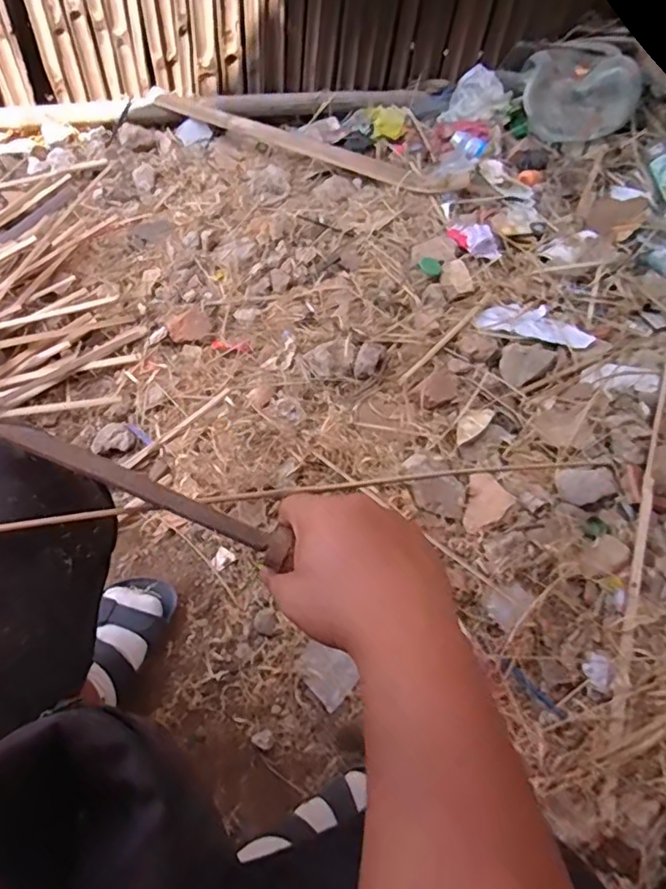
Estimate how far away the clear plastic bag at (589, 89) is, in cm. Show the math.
Endpoints: (522, 95), (641, 94)
Real size ~ 25.9 cm
Apparent size = sqrt((641 - 522)**2 + (95 - 94)**2) = 119 px
Focal length ~ 570 px
Distance = focal length * real size / apparent size = 570 * 25.9 / 119 = 124.1 cm
